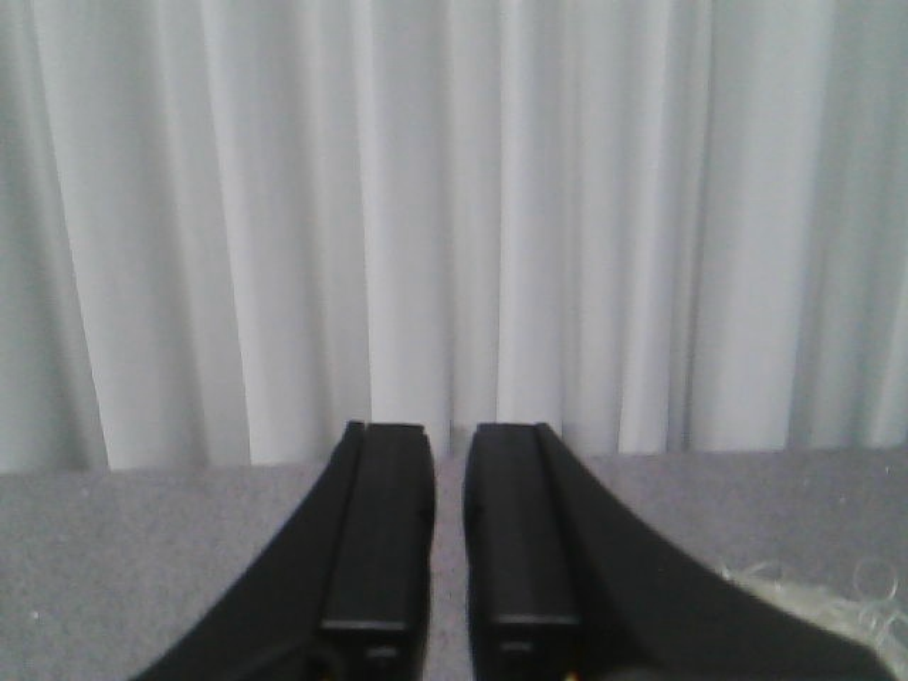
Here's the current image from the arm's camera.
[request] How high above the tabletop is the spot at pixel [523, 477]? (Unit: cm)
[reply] 33.2
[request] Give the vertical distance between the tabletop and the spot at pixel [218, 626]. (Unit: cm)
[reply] 33.7
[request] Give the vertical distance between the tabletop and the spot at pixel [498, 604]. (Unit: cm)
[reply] 33.1
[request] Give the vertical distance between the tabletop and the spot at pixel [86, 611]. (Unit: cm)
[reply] 0.0
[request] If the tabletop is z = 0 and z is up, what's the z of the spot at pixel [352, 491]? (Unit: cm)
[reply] 33.5
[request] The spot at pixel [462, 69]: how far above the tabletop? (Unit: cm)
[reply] 39.6
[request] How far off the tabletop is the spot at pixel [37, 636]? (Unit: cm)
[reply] 0.0
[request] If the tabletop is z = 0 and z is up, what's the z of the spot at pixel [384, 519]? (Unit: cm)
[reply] 33.4
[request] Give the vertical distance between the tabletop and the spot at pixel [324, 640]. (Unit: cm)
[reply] 33.4
